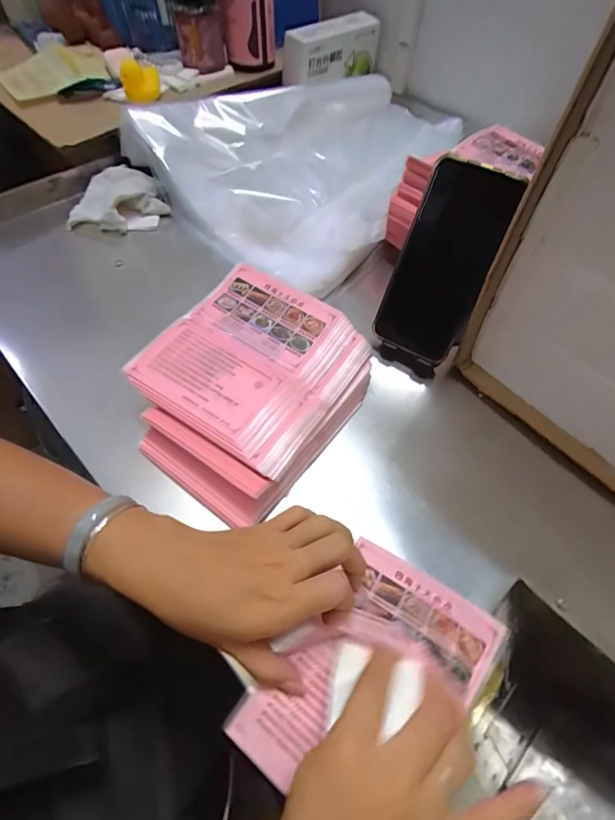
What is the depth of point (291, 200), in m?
0.513
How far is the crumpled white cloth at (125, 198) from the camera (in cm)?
51.3
